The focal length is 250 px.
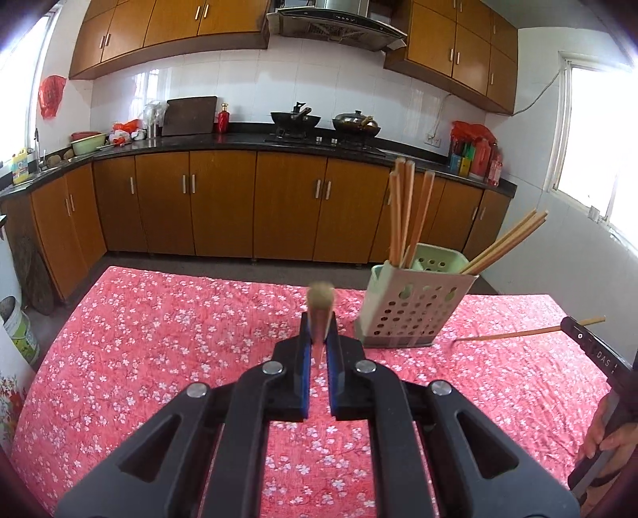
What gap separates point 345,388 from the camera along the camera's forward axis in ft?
0.240

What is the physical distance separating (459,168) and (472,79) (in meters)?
0.799

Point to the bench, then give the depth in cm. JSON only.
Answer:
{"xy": [160, 339], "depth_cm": 28.1}

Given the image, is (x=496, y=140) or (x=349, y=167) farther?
(x=496, y=140)

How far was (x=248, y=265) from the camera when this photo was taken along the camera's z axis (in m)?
1.587

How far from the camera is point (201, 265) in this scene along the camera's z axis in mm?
1494

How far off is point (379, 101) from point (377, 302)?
1.894m

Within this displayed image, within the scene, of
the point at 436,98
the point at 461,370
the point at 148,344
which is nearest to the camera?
the point at 148,344

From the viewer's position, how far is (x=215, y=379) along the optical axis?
256 mm

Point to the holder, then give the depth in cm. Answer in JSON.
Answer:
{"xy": [415, 309], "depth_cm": 30.1}

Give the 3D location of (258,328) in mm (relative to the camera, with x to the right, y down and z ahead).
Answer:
(-87, 99, 341)

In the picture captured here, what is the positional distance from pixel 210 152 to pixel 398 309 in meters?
1.272

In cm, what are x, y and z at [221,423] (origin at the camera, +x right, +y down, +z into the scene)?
(-3.2, 5.3, 6.3)

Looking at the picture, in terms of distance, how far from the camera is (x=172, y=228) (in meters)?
1.347

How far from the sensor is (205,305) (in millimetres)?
356

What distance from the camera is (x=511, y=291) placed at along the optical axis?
5.075 ft

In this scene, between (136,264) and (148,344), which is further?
(136,264)

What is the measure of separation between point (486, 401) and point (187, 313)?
47.9 cm

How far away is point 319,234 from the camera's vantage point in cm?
152.2
